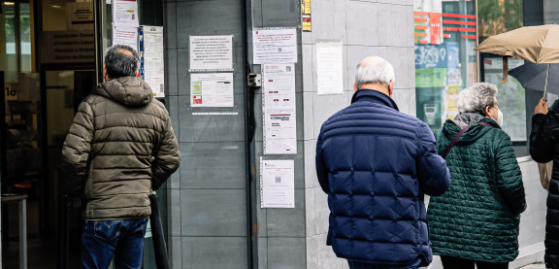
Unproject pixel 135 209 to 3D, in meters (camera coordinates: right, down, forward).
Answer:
(-0.84, 0.44, 6.38)

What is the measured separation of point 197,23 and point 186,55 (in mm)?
248

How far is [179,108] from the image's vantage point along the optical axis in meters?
8.03

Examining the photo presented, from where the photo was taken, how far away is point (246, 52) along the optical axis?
787cm

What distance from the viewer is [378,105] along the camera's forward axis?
5.43m

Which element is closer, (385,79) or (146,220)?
(385,79)

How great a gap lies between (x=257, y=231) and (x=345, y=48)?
1532 millimetres

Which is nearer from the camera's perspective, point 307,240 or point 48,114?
point 307,240

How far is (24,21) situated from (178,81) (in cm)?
303

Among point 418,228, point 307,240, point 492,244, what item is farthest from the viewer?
point 307,240

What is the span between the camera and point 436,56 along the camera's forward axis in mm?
10142

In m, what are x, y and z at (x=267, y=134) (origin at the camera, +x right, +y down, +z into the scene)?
(-0.09, 0.00, 7.86)

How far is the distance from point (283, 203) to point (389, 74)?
253 centimetres

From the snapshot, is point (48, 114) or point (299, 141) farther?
point (48, 114)

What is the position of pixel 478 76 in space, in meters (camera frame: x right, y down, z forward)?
(2.02, -0.59, 10.99)

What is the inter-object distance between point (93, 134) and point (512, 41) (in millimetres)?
2917

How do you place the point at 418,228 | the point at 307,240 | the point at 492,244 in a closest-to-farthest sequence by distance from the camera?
the point at 418,228
the point at 492,244
the point at 307,240

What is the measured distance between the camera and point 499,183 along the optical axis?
6.48 meters

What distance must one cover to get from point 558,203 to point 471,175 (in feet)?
1.92

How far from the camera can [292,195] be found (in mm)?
7821

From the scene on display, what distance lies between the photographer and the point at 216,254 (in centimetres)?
802

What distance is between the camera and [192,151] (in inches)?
317

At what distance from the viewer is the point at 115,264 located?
21.7 ft
